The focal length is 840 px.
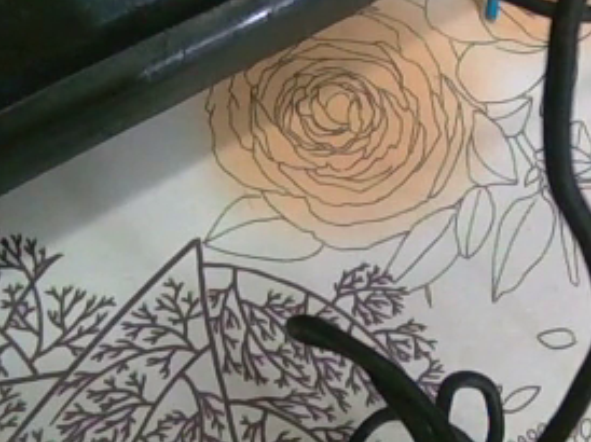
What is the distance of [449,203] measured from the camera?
4.79 inches

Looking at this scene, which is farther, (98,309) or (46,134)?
(98,309)

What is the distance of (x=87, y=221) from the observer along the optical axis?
12.0cm

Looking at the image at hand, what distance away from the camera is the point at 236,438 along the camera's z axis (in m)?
0.11

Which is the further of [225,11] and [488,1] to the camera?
[488,1]

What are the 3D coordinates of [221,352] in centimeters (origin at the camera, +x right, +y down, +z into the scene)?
(-0.9, 1.7, 11.5)

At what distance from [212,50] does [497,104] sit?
5.1cm

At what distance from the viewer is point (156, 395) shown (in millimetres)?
113

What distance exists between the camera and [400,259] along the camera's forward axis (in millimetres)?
119

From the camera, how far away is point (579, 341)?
0.380ft

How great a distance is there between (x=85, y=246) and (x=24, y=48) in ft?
0.12

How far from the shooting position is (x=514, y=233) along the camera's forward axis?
0.12m

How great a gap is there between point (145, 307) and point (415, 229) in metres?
0.04

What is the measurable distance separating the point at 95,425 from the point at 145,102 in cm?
4.3

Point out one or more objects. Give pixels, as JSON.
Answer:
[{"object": "black cable", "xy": [568, 192]}]

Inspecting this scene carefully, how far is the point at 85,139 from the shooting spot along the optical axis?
9.4 centimetres

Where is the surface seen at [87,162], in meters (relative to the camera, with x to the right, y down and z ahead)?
(-0.028, -0.008, 0.122)
